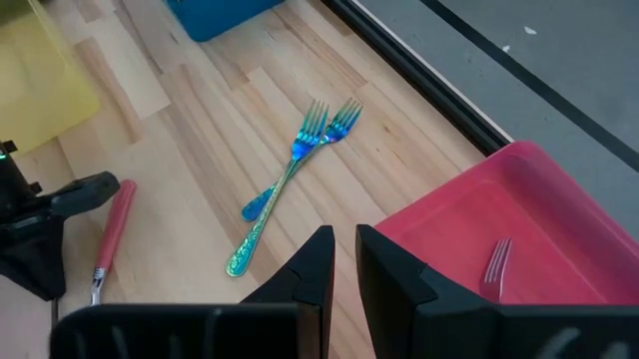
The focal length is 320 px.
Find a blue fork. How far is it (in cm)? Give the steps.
Location: (312, 131)
Edge pixels: (235, 275), (325, 105)
Span in the image = √((325 - 235)² + (275 - 105)²) = 192 px
Real span ≈ 21.6 cm
Depth = focal length · real span / span in the image = 320 · 21.6 / 192 = 36.0 cm
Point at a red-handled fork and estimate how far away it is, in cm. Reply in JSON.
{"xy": [118, 213], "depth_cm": 34.0}
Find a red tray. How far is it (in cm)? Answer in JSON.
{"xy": [515, 198], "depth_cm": 32.9}
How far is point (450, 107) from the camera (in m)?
0.365
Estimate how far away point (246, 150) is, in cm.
37.0
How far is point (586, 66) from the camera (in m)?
1.444
